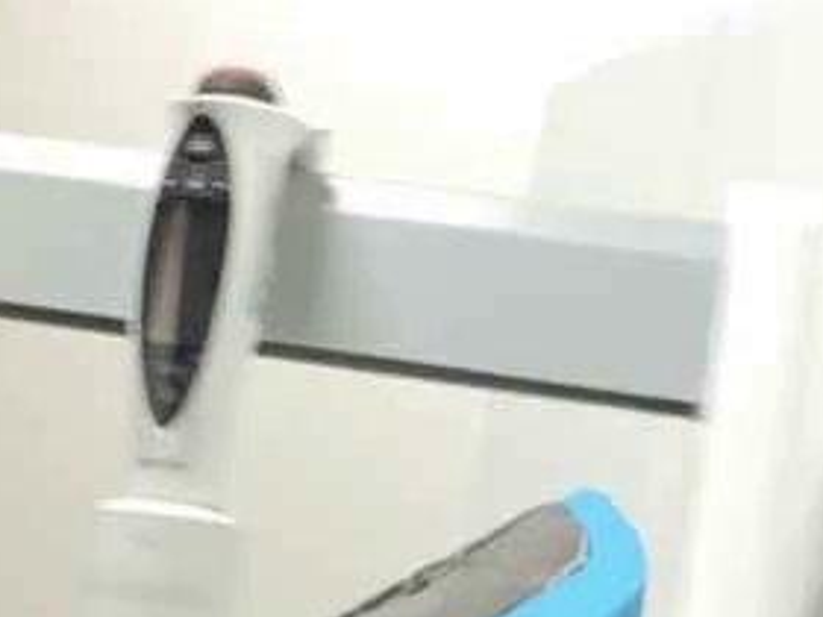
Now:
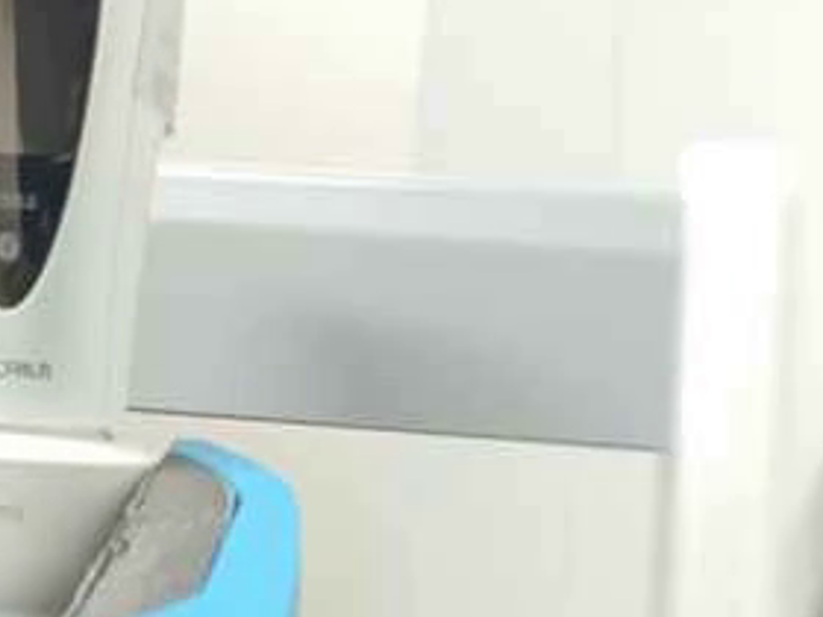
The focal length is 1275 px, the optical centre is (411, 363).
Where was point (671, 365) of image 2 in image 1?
[710, 343]
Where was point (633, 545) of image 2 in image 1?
[677, 555]
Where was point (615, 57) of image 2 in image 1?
[691, 166]
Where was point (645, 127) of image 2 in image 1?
[710, 218]
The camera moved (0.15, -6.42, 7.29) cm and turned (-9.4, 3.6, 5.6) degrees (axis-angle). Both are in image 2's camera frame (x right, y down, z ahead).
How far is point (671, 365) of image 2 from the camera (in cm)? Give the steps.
Match in image 1: (710, 343)
Lens distortion: small
With the camera's turn undone = (710, 343) rotated by (9.4, -3.6, -5.6) degrees = (617, 108)
Parallax in y = 108 − 365 = -257 px
Pixels from centre = 108 − 363 = -255 px
Depth = (focal length × move down − pixels from centre × move ahead) / parallax = (1275 × (-6.42) − (-255) × 7.29) / (-257) = (-8185.5 − (-1858.95)) / (-257) = -6326.55 / (-257) = 24.6 cm
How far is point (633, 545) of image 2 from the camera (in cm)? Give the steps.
Match in image 1: (677, 555)
Lens distortion: small
With the camera's turn undone = (677, 555) rotated by (9.4, -3.6, -5.6) degrees = (599, 321)
Parallax in y = 321 − 545 = -224 px
Pixels from centre = 321 − 363 = -42 px
Depth = (focal length × move down − pixels from centre × move ahead) / parallax = (1275 × (-6.42) − (-42) × 7.29) / (-224) = (-8185.5 − (-306.18)) / (-224) = -7879.32 / (-224) = 35.2 cm
